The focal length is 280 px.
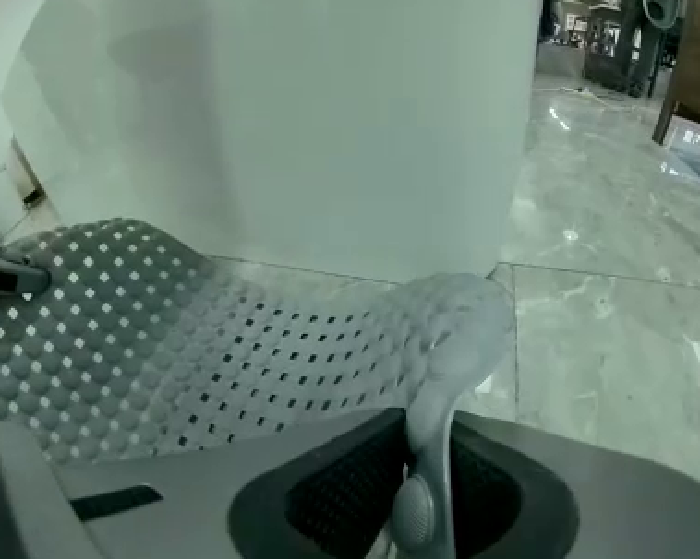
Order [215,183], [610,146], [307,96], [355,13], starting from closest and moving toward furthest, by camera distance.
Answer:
1. [355,13]
2. [307,96]
3. [215,183]
4. [610,146]

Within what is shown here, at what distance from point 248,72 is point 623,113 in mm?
1798

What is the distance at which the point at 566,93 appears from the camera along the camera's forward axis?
1.184 m

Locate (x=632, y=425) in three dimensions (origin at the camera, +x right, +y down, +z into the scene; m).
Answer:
(0.275, 0.158, 0.173)

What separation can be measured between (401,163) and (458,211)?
0.080 m

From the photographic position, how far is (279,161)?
31.0cm

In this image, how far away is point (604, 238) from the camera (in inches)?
13.74

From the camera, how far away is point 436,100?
0.205m

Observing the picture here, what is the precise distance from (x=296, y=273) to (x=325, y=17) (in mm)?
335

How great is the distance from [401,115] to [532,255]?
11.56 inches

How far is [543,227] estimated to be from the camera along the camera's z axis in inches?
15.67

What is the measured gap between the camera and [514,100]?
0.189 m

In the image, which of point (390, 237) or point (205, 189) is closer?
point (390, 237)

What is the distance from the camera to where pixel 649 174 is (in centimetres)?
46.3

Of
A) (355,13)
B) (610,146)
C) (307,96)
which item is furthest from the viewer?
(610,146)

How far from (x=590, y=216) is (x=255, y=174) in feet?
1.883

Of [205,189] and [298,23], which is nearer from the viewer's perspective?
[298,23]

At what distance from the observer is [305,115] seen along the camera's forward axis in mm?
257

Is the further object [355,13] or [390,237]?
[390,237]

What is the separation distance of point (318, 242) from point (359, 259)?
6.1 cm

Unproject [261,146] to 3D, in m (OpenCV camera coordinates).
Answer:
(-0.106, -0.150, 0.303)

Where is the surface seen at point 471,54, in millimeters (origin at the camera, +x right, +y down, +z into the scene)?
(88, -181, 168)

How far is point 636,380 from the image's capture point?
0.651 ft
